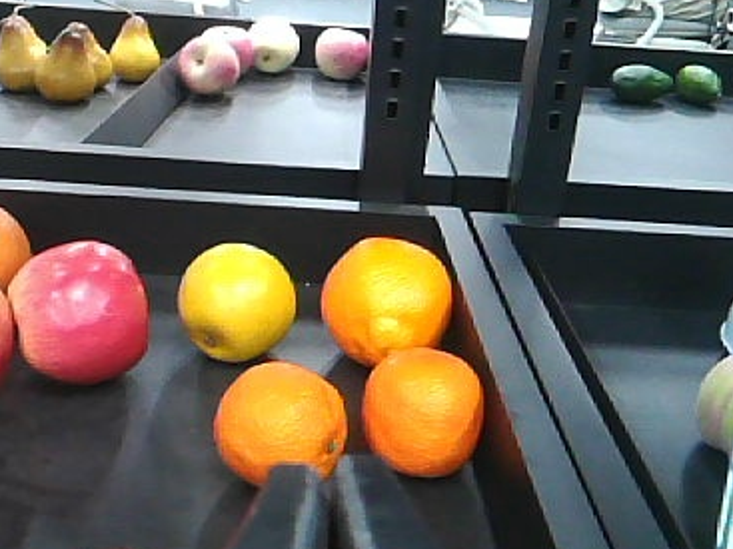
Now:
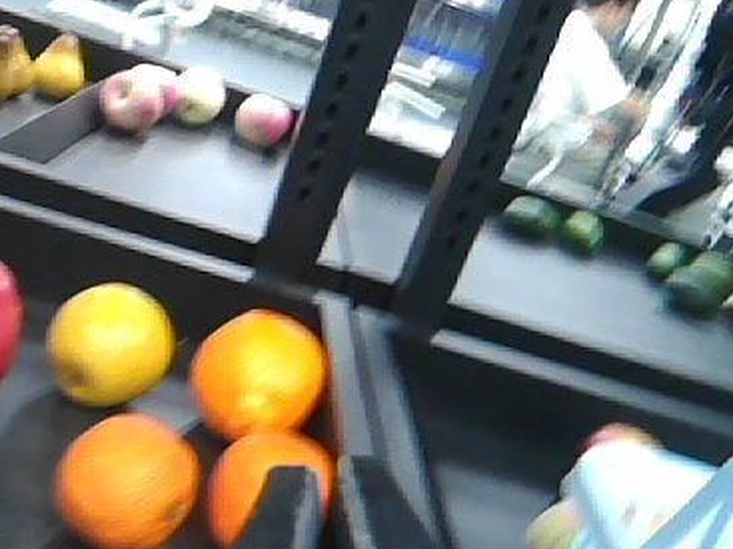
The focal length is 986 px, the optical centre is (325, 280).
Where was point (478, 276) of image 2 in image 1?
[592, 150]
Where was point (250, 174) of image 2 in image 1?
[340, 107]
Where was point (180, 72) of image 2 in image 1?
[250, 25]
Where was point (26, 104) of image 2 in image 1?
[112, 93]
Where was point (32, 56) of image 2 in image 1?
[106, 46]
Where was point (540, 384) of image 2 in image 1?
[680, 245]
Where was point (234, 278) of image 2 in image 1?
[343, 209]
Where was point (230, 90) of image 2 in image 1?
[301, 30]
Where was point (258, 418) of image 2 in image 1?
[395, 339]
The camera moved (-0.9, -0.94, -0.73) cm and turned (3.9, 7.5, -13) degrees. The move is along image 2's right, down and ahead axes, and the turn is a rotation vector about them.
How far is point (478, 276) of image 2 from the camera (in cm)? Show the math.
Match in image 1: (592, 150)
Lens distortion: small
With the camera's turn undone = (592, 150) rotated by (-3.9, -7.5, 13) degrees = (472, 267)
Disparity in y = 267 - 276 = -9 px, too small to triangulate
Depth ~ 130.6 cm
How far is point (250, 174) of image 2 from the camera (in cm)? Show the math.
Match in image 1: (340, 107)
Lens distortion: small
With the camera's turn undone = (340, 107) rotated by (-3.9, -7.5, 13) degrees = (243, 168)
Disparity in x = 243 - 250 = -7 px, too small to triangulate
Depth ~ 141.7 cm
